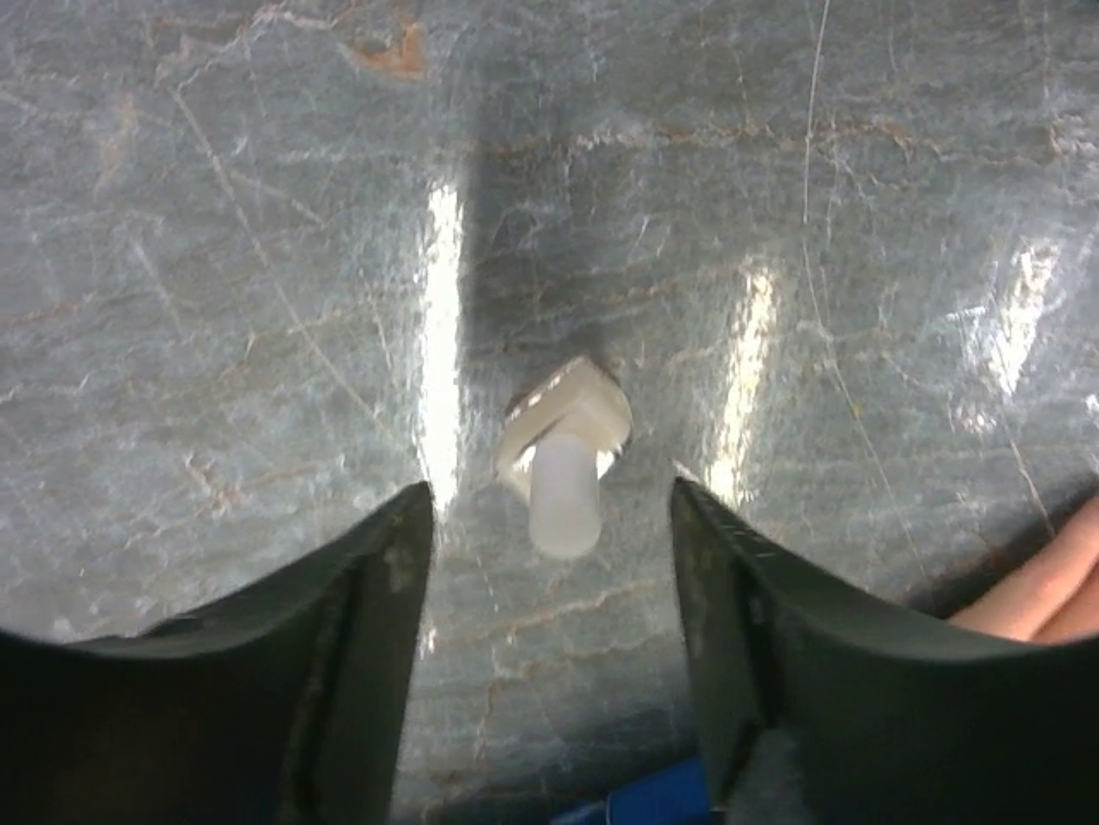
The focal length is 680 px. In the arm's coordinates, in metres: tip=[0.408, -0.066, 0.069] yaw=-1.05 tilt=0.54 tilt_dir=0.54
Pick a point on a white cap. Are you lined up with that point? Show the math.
White cap: pixel (567, 525)
Spot straight below the gripper: (552, 499)
Gap right in the picture ≈ 0.003 m
Gap up in the picture ≈ -0.001 m
Picture right, in the arm's axes = (cos(yaw), sin(yaw)) = (cos(-1.05), sin(-1.05)) = (0.498, -0.867)
Picture up, in the arm's axes = (-sin(yaw), cos(yaw)) = (0.867, 0.498)
Move = gap right · picture right + gap up · picture up = 0.003 · (0.498, -0.867) + (-0.001) · (0.867, 0.498) = (0.001, -0.003) m
Goal = tip + move = (0.408, -0.066) + (0.001, -0.003) = (0.409, -0.069) m
Distance to move = √(0.001² + (-0.003)²) = 0.003 m
Lined up (within 0.02 m)? 0.003 < 0.02, so yes
